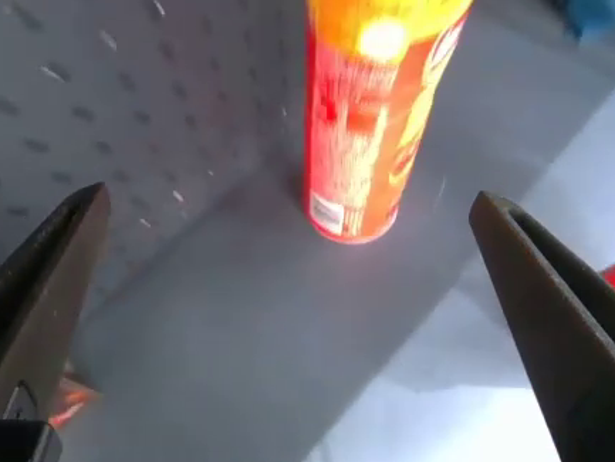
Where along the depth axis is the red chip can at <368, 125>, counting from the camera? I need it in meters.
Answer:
0.220 m
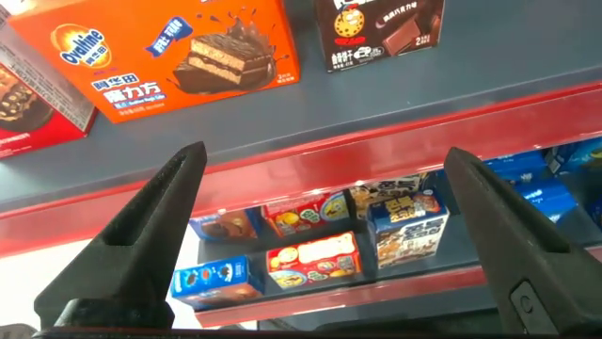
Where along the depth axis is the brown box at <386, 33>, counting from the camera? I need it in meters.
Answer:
0.226 m
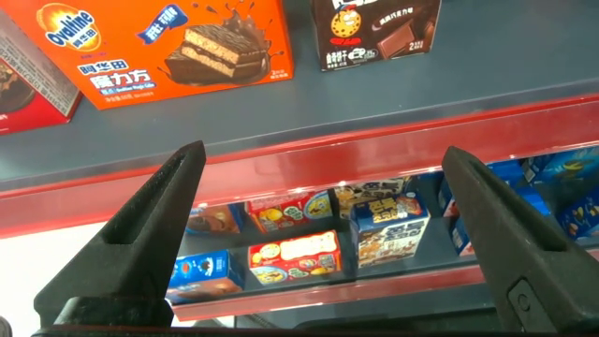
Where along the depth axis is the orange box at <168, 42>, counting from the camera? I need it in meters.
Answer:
0.216 m
